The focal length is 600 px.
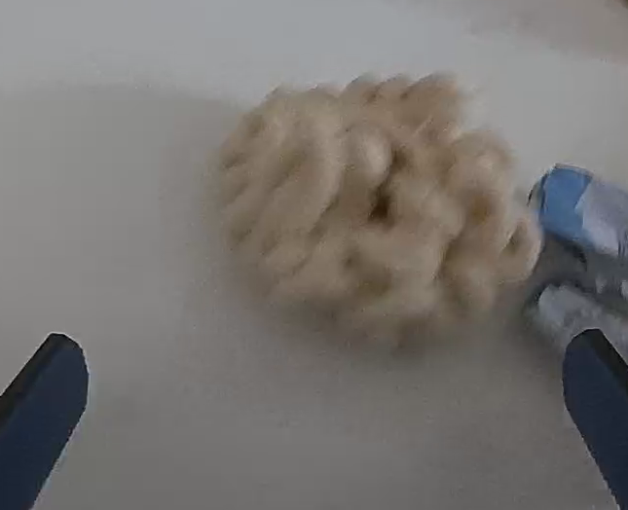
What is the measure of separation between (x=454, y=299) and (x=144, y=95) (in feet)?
0.35

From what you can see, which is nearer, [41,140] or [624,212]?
[624,212]

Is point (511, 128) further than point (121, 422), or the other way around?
point (511, 128)

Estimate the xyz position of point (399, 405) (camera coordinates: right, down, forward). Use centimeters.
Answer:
(2.0, 3.6, 14.0)

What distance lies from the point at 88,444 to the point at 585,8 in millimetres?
229

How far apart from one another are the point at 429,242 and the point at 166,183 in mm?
76

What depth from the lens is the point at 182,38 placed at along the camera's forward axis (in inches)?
6.94

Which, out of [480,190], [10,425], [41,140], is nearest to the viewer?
[10,425]

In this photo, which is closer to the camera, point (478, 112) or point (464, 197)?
point (464, 197)

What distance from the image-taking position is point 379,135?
0.12 m

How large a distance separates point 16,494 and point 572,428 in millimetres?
127

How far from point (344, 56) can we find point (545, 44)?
78 mm

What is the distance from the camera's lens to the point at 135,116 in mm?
163

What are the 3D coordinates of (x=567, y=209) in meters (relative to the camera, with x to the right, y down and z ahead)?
(0.059, -0.009, 0.130)

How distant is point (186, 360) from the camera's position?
0.14m

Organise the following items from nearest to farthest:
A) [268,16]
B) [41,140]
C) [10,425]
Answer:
1. [10,425]
2. [41,140]
3. [268,16]

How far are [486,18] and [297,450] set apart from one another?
0.16 meters

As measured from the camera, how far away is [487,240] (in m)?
0.11

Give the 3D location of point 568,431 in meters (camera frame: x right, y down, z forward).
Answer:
(0.065, 0.047, 0.140)

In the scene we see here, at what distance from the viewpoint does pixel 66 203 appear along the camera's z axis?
0.490ft

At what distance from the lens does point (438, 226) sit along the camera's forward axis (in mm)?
114

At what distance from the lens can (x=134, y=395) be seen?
13.3 cm

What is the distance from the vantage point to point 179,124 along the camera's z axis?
163 mm
